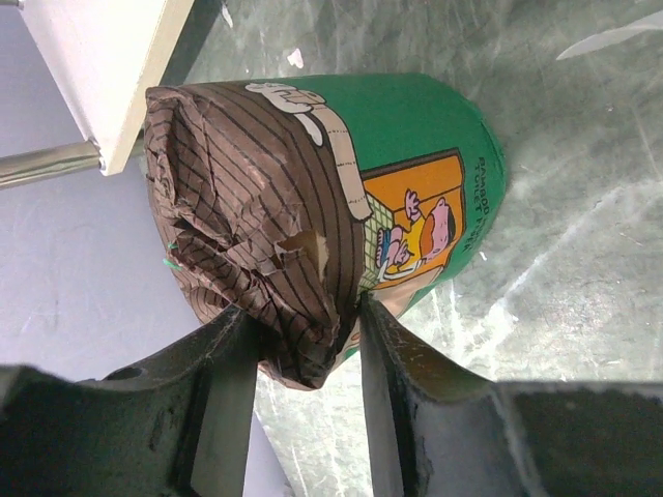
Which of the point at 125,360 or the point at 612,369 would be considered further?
the point at 125,360

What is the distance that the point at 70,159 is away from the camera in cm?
34.5

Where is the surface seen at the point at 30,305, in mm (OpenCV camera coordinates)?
(-313, 57, 419)

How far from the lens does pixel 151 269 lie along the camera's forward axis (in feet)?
1.632

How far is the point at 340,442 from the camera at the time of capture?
1.276 feet

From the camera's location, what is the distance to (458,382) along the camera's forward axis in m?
0.070

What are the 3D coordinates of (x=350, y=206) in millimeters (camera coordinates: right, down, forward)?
(6, -13, 118)

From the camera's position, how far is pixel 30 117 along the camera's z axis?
44.9 cm

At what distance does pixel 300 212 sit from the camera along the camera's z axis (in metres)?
0.108

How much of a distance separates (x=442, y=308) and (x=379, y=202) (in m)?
0.127

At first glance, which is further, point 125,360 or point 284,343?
point 125,360

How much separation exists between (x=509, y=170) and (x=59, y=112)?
50.5 centimetres

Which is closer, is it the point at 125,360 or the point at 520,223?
the point at 520,223

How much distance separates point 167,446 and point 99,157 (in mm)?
367

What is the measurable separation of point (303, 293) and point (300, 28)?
0.179m

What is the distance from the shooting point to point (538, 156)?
16.5 cm

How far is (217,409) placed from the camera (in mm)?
86

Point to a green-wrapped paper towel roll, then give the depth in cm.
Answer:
[414, 167], 13.6 cm
